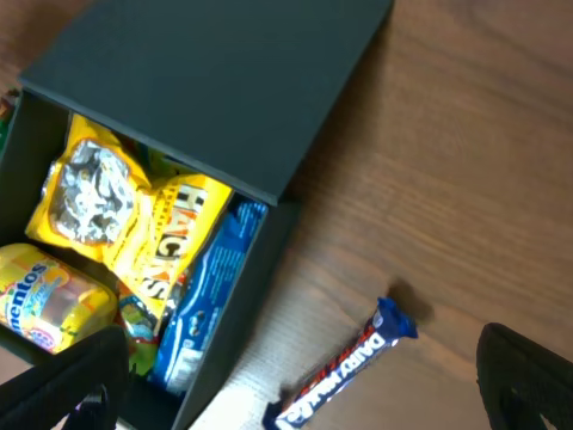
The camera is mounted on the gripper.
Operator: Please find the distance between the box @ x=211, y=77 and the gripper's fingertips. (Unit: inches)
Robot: 8.3
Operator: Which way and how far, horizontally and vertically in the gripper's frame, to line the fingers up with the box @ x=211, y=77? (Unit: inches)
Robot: left 2.3, up 1.9
